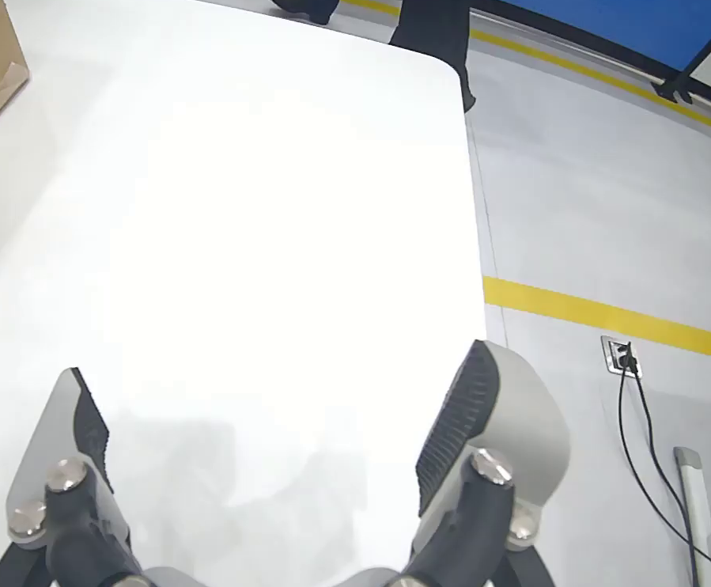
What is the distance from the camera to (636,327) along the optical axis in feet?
4.12

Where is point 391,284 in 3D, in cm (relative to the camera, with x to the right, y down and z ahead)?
(2.3, -0.3, 25.7)

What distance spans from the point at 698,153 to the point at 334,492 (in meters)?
2.51

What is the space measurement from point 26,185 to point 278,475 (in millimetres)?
242

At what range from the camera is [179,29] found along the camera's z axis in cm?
33.8

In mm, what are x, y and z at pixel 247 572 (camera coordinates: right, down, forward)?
(-47, 125, 154)

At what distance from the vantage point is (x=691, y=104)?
7.427 ft

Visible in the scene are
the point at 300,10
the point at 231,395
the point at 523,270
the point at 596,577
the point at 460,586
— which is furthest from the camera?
the point at 300,10

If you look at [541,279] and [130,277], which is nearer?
[130,277]

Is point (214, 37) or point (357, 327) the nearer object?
point (357, 327)

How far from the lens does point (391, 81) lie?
0.38 metres

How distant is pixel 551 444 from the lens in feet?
0.27

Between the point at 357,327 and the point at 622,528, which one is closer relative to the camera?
the point at 357,327

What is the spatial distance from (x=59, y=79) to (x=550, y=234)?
1389 mm

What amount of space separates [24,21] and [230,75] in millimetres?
197

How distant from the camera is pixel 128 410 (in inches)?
6.76

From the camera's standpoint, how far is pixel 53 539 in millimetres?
55

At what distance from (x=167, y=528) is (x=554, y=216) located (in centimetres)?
151.4

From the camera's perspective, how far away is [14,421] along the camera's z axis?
153mm

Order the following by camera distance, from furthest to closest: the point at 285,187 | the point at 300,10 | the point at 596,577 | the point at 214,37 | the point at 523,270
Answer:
the point at 300,10 > the point at 523,270 > the point at 596,577 > the point at 214,37 > the point at 285,187

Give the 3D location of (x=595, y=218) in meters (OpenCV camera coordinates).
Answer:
(0.840, -0.253, 1.476)

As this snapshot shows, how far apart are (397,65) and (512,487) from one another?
411 millimetres

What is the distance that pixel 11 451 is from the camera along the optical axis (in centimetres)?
14.7
